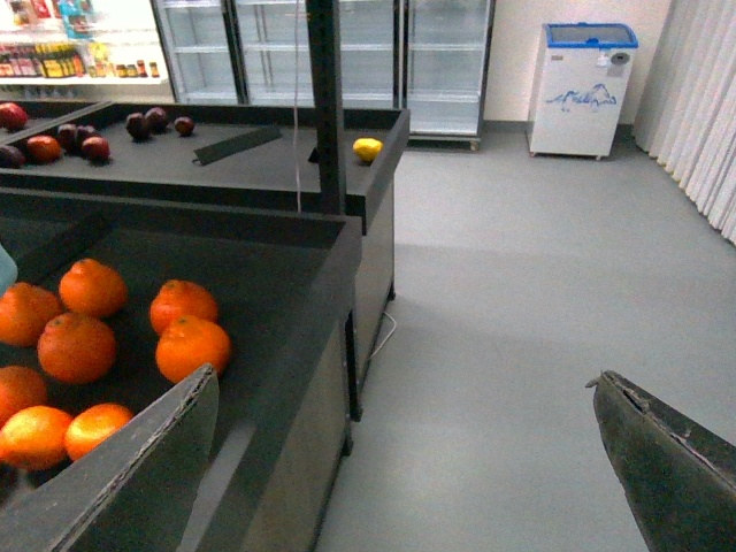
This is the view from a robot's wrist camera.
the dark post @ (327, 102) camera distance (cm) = 84.1
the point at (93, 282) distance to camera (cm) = 73.2
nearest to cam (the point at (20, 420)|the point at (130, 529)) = point at (130, 529)
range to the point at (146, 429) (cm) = 7.6
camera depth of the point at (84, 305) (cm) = 72.7
